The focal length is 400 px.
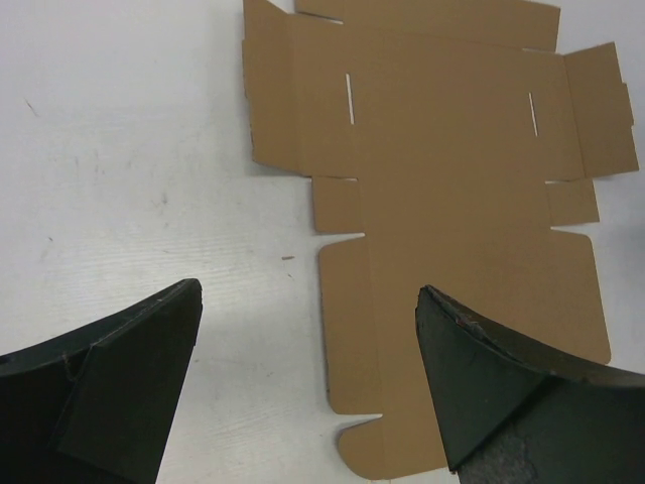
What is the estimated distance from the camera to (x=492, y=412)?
0.267 feet

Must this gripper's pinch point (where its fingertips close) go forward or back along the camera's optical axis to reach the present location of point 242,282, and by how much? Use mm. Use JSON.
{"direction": "forward", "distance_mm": 219}

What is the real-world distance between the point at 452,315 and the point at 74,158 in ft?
1.168

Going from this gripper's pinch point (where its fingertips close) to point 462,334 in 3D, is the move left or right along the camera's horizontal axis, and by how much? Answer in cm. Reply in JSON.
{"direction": "right", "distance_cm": 4.0}

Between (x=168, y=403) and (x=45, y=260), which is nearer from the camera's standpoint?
(x=168, y=403)

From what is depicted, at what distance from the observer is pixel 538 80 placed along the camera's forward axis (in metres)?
0.519

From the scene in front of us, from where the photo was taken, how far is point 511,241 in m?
0.466

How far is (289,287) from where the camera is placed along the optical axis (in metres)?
0.381

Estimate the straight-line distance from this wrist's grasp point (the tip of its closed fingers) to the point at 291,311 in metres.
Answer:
0.234

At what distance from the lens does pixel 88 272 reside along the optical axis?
1.091ft

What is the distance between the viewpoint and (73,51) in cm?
35.5

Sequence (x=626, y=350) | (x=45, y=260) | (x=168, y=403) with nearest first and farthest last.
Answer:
(x=168, y=403) < (x=45, y=260) < (x=626, y=350)

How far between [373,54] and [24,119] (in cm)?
35.1

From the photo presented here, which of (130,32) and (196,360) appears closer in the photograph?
(196,360)

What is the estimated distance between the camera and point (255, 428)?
352 millimetres

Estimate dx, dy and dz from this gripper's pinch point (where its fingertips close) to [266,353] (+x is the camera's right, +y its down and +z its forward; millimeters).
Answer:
(-45, 81, 216)

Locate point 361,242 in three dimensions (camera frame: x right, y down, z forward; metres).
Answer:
(0.042, -0.004, 0.409)

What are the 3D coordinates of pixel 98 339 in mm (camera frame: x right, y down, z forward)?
(-50, 21, 88)

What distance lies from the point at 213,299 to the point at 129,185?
0.417 feet

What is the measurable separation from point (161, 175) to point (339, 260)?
0.186m

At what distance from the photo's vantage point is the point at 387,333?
0.403 metres

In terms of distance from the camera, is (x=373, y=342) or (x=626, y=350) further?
(x=626, y=350)

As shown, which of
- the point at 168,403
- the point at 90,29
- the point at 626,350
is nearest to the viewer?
the point at 168,403

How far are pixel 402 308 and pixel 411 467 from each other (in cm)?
15.6

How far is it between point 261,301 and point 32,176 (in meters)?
0.222

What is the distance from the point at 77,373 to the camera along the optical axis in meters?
0.076

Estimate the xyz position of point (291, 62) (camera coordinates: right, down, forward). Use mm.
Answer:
(-30, -194, 415)
